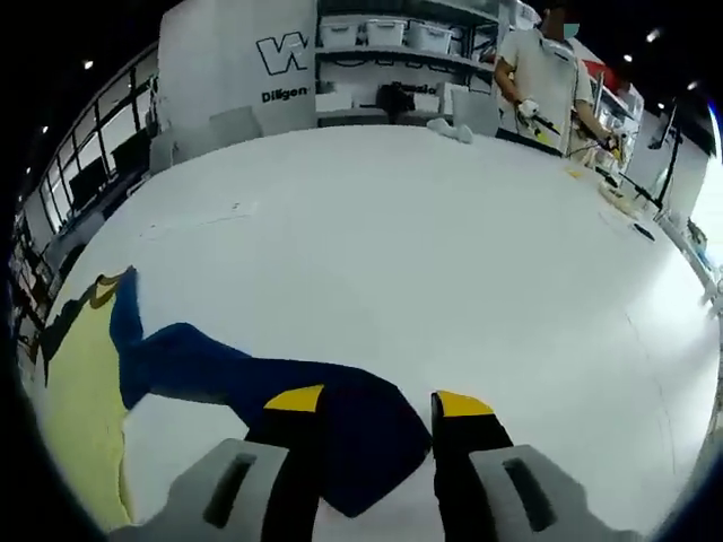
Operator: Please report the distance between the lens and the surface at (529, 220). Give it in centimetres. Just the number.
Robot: 29.3
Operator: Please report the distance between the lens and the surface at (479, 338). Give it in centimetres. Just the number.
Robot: 16.7
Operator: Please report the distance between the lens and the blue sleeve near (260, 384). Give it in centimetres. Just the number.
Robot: 12.2
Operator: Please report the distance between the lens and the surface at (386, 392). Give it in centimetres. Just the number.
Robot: 12.4
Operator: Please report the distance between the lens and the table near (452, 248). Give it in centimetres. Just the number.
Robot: 23.9
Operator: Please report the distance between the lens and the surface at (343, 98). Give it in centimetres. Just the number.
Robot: 140.2
